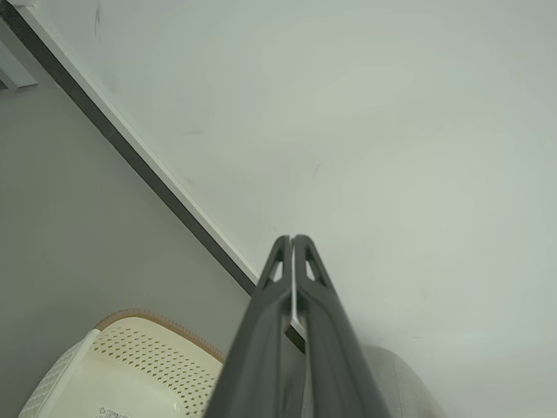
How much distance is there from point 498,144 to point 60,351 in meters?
0.816

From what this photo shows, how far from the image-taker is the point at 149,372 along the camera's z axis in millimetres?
465

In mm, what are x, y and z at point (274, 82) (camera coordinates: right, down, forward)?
(-6, -234, 531)

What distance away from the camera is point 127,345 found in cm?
42.4

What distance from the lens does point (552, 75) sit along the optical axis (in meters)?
0.439

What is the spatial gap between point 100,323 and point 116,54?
19.89 inches

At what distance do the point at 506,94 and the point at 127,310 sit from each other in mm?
679

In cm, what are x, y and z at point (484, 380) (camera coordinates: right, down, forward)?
(64.3, 53.4, 81.0)

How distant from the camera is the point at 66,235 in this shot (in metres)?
0.492

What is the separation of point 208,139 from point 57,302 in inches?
15.63

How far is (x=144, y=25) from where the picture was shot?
0.524m

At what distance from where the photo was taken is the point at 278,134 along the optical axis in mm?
577

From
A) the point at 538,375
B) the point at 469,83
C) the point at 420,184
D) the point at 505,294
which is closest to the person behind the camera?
the point at 469,83

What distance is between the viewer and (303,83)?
1.716 ft

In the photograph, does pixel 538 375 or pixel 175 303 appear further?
pixel 538 375

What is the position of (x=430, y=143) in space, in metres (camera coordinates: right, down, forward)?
(0.290, -0.125, 0.530)

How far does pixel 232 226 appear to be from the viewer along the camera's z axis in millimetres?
713

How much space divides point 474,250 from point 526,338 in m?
0.353

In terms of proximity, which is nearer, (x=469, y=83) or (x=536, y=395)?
(x=469, y=83)

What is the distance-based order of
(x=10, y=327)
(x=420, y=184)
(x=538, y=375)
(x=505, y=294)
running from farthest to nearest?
(x=538, y=375) → (x=505, y=294) → (x=420, y=184) → (x=10, y=327)

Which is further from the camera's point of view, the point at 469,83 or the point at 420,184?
the point at 420,184

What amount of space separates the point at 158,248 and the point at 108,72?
377 millimetres

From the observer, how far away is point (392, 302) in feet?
2.420
